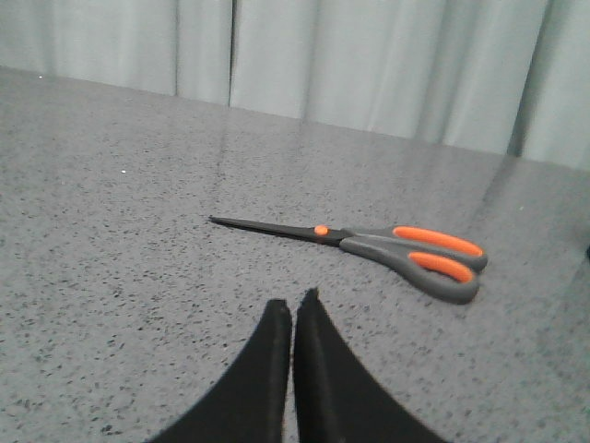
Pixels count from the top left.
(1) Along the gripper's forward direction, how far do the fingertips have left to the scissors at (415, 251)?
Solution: Something like 190 millimetres.
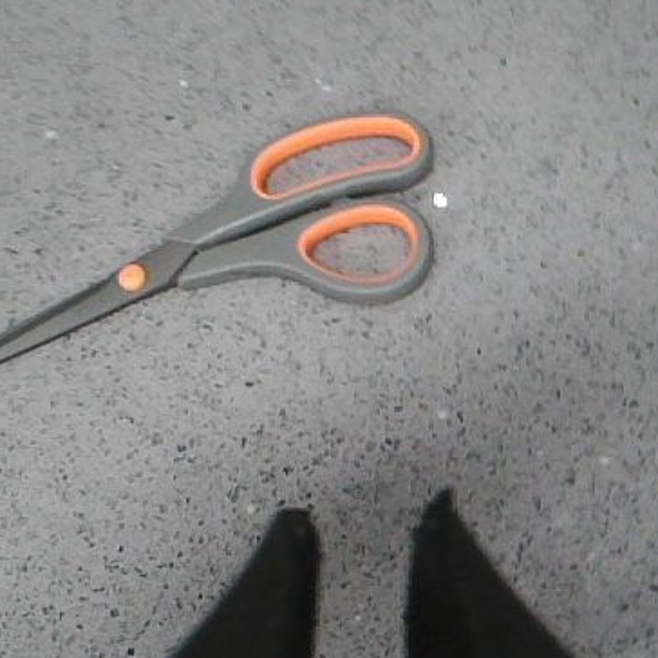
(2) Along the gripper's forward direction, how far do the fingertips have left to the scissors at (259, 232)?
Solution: Something like 227 millimetres.
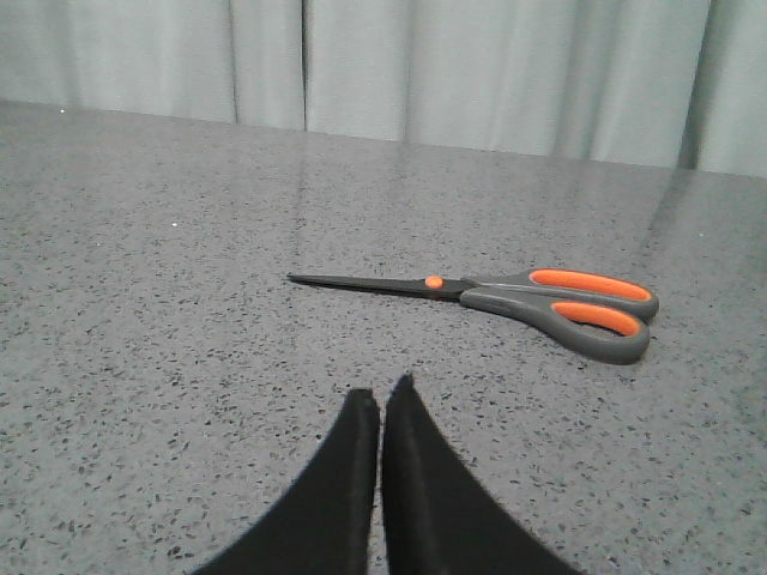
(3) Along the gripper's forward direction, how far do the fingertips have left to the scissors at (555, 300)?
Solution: Something like 191 millimetres.
